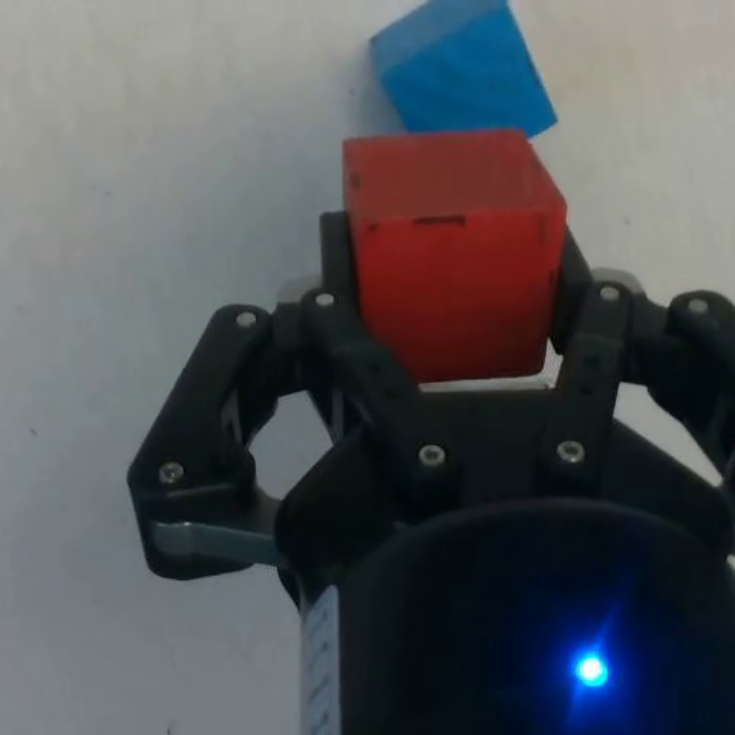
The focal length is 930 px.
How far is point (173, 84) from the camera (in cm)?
37.5
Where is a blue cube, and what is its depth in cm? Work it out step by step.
Position in the image: (467, 69)
Edges: (394, 106), (526, 48)
Size in pixels = √((526 − 394)² + (106 − 48)²) = 144 px
Physical size ≈ 4.9 cm
Distance from the camera = focal length × physical size ÷ size in pixels = 930 × 4.9 ÷ 144 = 31.6 cm
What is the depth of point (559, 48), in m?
0.374
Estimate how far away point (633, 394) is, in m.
0.477
